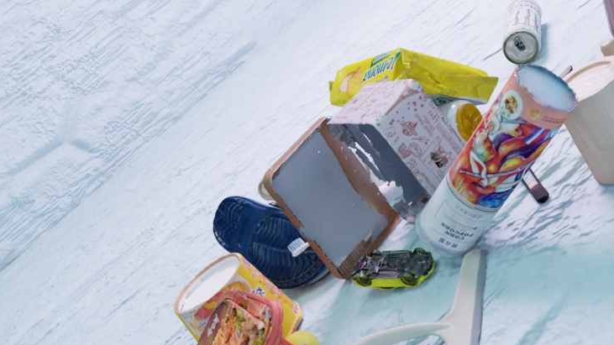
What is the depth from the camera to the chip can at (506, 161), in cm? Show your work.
Edge pixels: (555, 74), (431, 245)
True size across the line of sight ≈ 21.6 cm
Apparent size = √((555 − 431)² + (245 − 74)²) = 211 px
Focal length ≈ 770 px
Depth = focal length × true size / apparent size = 770 × 21.6 / 211 = 78.8 cm
